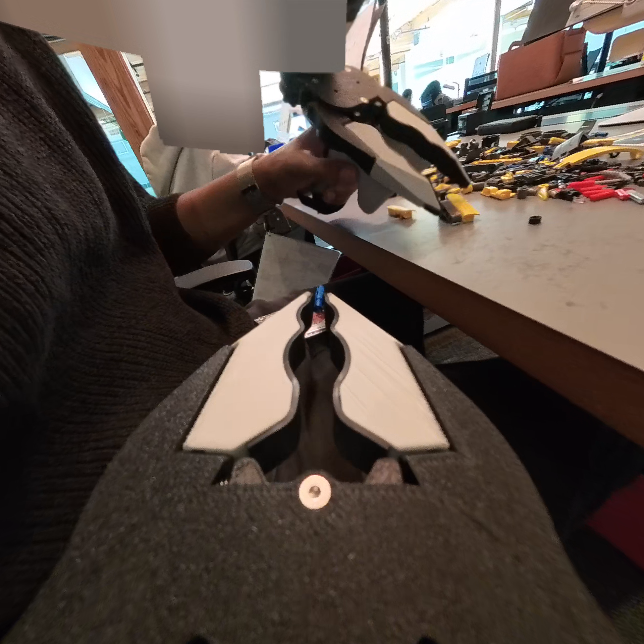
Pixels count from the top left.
Q1. Give the depth of point (600, 328) relative to the camera. Roughly is fine. Answer in a sentence.
A1. In camera coordinates, point (600, 328) has a depth of 11 cm.

Q2. Measure point (280, 362) to point (48, 83), straight line. Roughly is fine. Answer in a sentence.
A2. Point (280, 362) and point (48, 83) are 24 cm apart.

Q3. Looking at this photo, what's the depth of point (87, 82)? Roughly is fine. Answer in a sentence.
A3. In this image, the depth of point (87, 82) is roughly 360 cm.

Q4. How much further from the lens than point (48, 162) is point (48, 83)? Roughly is fine. Answer in a sentence.
A4. Subtracting the depth of point (48, 162) from that of point (48, 83) gives 2 cm.

Q5. Depth of point (280, 362) from the viewer? Roughly is fine. Answer in a sentence.
A5. Along the camera's viewing axis, point (280, 362) is 9 cm out.

Q6. I'm trying to figure out if point (150, 401) or point (264, 522) is closer to the camera. Which? Answer in a sentence.
A6. Point (150, 401) and point (264, 522) differ in depth, and the closer of them is point (264, 522).

